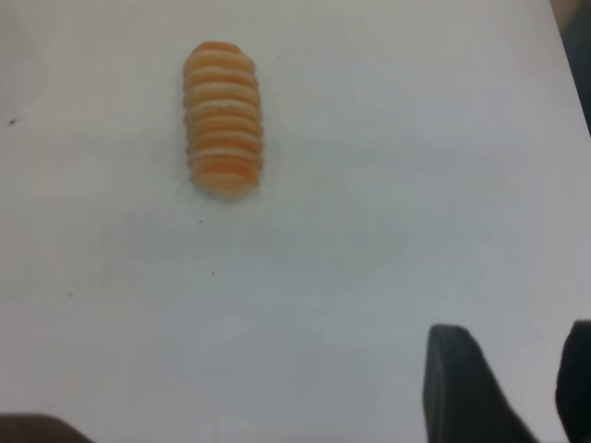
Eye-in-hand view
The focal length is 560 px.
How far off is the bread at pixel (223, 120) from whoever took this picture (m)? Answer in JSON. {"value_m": 0.447}
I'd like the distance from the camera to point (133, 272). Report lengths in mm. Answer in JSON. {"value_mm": 432}
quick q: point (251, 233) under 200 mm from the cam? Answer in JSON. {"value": false}
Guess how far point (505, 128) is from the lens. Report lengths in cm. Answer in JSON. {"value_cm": 50.9}
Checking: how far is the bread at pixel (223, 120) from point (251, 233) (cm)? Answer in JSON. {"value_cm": 9.3}
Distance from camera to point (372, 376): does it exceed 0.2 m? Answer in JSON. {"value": true}
